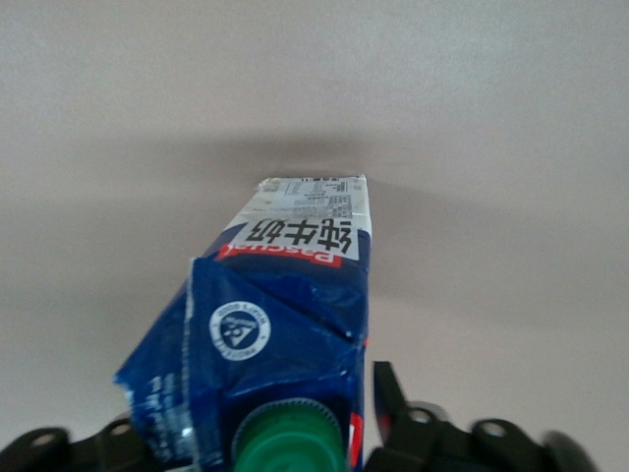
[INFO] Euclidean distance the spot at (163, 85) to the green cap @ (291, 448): 247 mm.
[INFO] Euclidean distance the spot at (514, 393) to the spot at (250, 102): 312 mm.
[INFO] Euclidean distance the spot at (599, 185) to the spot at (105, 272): 374 mm.
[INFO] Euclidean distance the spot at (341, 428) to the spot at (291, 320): 32 mm.
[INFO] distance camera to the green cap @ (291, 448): 90 mm.
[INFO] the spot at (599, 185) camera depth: 255 mm.
